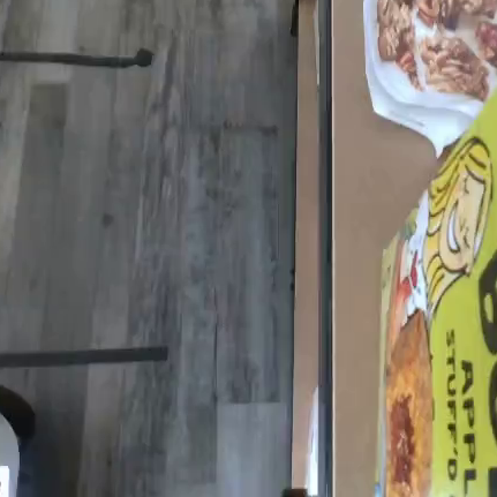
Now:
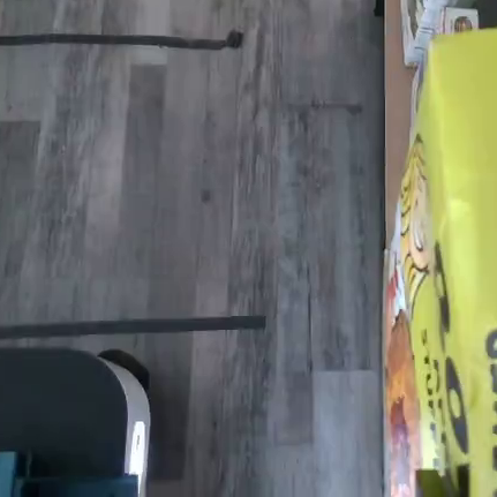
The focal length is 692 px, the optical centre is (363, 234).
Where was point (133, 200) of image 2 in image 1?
[28, 224]
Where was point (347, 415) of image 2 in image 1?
[253, 451]
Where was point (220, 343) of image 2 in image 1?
[118, 376]
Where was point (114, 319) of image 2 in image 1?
[3, 352]
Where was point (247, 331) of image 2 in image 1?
[147, 363]
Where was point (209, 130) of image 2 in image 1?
[113, 152]
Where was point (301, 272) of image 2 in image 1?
[208, 300]
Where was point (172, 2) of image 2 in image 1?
[78, 19]
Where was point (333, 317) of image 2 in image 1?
[241, 347]
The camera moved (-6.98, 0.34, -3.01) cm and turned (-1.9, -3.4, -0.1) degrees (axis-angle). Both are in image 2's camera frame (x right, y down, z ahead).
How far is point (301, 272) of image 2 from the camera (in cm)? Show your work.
Match in image 1: (208, 300)
Lens distortion: small
Corrected for the turn = (208, 300) rotated by (1.9, 3.4, 0.1) degrees = (251, 276)
Disparity in x = 251 − 301 = -50 px
Pixels from centre = 251 − 363 = -112 px
Depth = (focal length × move right − pixels from centre × move ahead) / disparity = (692 × (-6.98) − (-112) × (-3.01)) / (-50) = (-4830.16 − 337.12) / (-50) = -5167.28 / (-50) = 103.3 cm
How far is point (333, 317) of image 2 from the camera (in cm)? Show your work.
Match in image 1: (241, 347)
Lens distortion: small
Corrected for the turn = (241, 347) rotated by (1.9, 3.4, 0.1) degrees = (283, 323)
Disparity in x = 283 − 333 = -50 px
Pixels from centre = 283 − 363 = -80 px
Depth = (focal length × move right − pixels from centre × move ahead) / disparity = (692 × (-6.98) − (-80) × (-3.01)) / (-50) = (-4830.16 − 240.8) / (-50) = -5070.96 / (-50) = 101.4 cm
